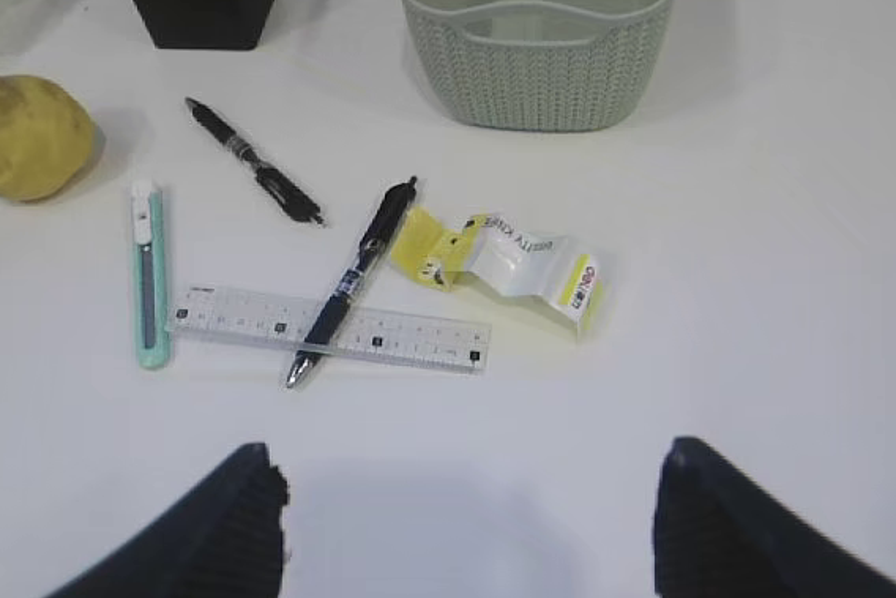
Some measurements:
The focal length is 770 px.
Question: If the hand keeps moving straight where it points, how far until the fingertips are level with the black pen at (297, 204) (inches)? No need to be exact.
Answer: 13 in or so.

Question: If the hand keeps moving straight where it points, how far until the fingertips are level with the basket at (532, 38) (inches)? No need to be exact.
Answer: 13 in or so.

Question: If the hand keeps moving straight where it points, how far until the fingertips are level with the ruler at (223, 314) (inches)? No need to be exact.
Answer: 10 in or so.

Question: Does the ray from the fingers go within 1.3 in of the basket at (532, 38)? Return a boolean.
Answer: false

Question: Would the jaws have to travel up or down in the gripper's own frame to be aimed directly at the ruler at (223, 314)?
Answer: To aim directly at the ruler at (223, 314), the end effector must shift, in its own frame, down.

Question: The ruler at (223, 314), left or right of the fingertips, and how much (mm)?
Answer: 117 mm to the left or so.

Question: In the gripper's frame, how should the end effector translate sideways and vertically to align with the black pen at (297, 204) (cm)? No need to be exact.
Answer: The sideways and vertical offset from the gripper's axis to the black pen at (297, 204) is 9 cm to the left and 6 cm down.

